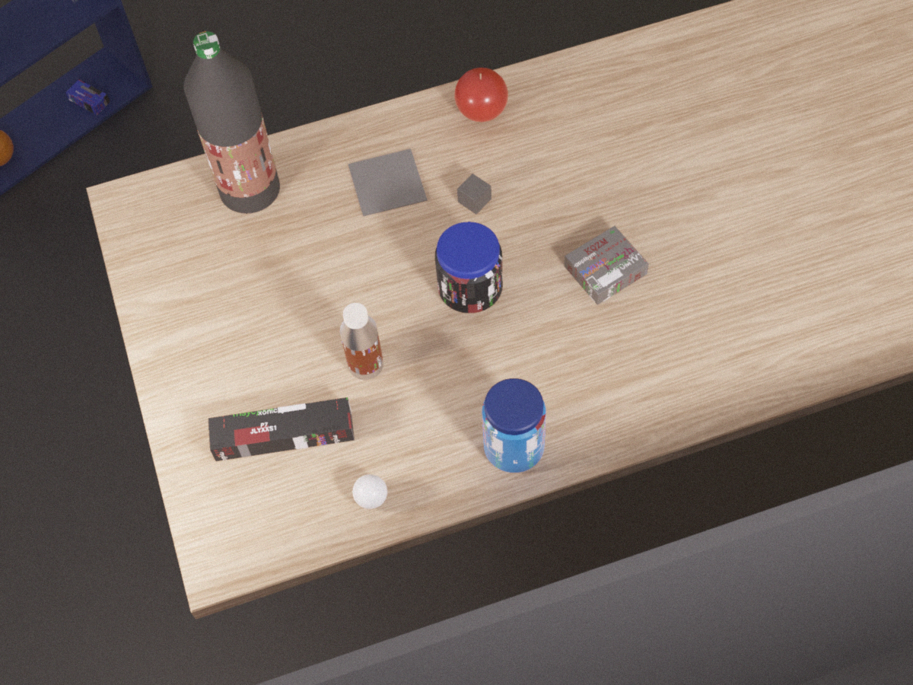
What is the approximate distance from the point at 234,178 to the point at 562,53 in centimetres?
54.5

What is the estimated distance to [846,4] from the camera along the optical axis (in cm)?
204.0

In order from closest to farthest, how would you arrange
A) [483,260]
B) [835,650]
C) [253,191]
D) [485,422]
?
[485,422] → [483,260] → [253,191] → [835,650]

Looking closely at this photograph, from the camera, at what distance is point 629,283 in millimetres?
1808

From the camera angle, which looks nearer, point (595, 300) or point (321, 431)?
point (321, 431)

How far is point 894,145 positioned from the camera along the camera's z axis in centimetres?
190.8

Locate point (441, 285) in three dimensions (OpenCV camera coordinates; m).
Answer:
(-0.020, -0.076, 1.768)

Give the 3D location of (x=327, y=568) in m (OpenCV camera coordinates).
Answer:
(-0.159, 0.277, 1.640)

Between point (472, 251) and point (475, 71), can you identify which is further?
point (475, 71)

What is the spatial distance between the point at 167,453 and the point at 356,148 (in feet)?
1.743

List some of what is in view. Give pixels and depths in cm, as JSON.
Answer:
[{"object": "tile", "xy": [387, 182], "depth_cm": 190.9}, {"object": "cube", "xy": [474, 193], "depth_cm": 185.5}]

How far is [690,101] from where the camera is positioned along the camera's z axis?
6.433 feet

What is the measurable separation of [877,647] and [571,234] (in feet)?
3.024

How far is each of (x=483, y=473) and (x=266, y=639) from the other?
2.720 ft

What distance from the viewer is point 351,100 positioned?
9.567 ft

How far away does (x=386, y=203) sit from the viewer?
6.204 feet

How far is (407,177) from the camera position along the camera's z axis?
1911mm

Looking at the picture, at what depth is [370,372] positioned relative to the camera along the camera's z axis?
174.4 centimetres
